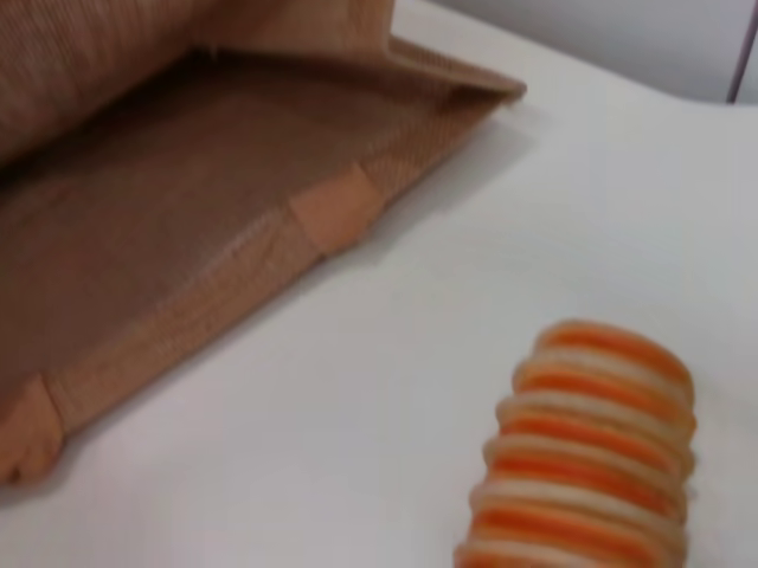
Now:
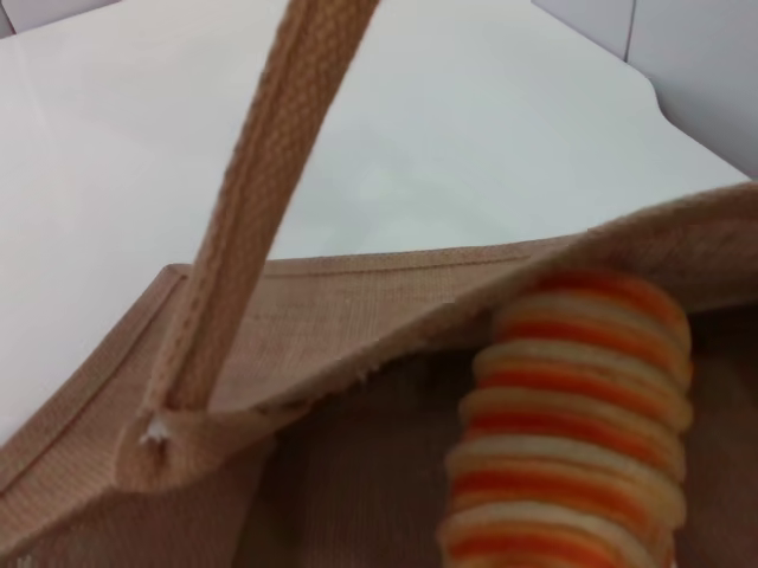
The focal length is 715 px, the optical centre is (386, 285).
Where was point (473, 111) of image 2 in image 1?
out of view
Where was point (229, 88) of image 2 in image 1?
out of view
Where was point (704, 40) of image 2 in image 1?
out of view
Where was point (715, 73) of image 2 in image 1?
out of view
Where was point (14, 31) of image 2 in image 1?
out of view
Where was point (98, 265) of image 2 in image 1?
out of view
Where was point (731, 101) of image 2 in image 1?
out of view
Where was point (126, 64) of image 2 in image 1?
out of view
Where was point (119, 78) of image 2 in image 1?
out of view
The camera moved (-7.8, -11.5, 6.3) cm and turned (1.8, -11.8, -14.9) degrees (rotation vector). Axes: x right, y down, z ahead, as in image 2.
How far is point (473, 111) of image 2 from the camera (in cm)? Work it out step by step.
Match in image 1: out of view, so can't triangulate
Estimated depth ≈ 47.9 cm
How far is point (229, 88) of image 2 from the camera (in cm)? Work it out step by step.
Match in image 1: out of view, so can't triangulate
Estimated depth ≈ 52.8 cm
